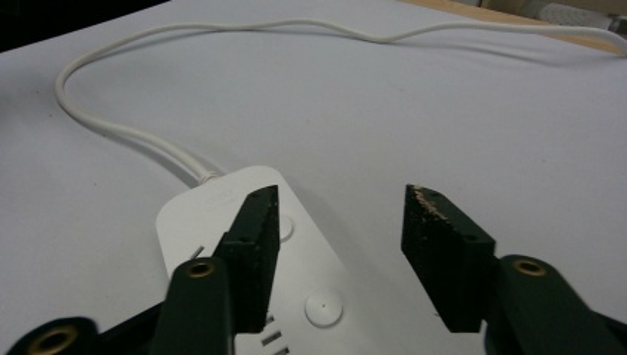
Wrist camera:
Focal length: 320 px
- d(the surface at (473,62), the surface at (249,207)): 30 centimetres
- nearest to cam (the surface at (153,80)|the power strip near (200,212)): the power strip near (200,212)
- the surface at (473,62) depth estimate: 30 centimetres
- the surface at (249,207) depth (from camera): 9 centimetres
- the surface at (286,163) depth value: 22 centimetres
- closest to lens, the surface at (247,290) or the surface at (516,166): the surface at (247,290)
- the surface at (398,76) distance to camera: 29 centimetres
